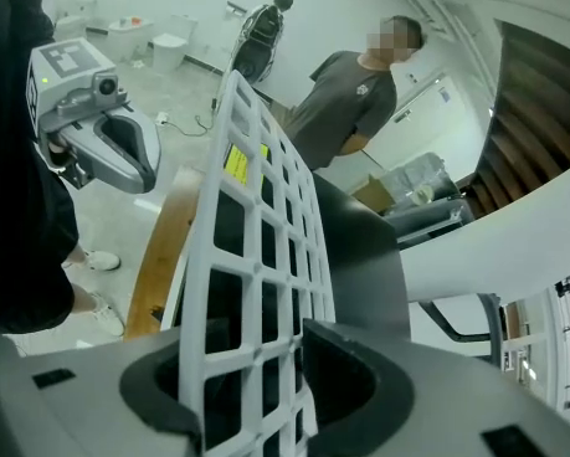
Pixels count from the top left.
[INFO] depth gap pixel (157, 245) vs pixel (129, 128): 39 cm
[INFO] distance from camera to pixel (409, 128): 285 cm
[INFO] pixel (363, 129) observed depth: 90 cm
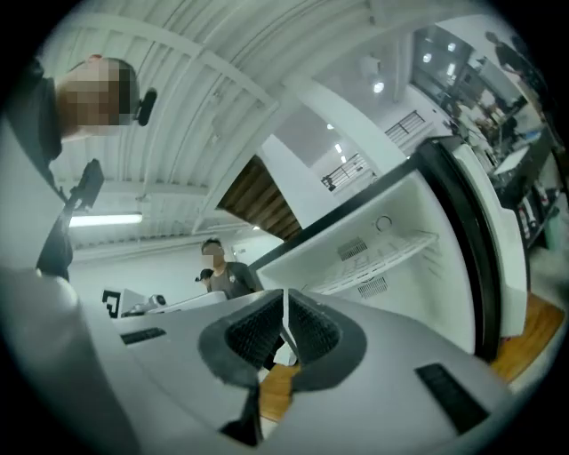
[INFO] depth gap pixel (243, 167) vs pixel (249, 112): 49 cm
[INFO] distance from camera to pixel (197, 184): 200 cm
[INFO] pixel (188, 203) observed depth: 219 cm
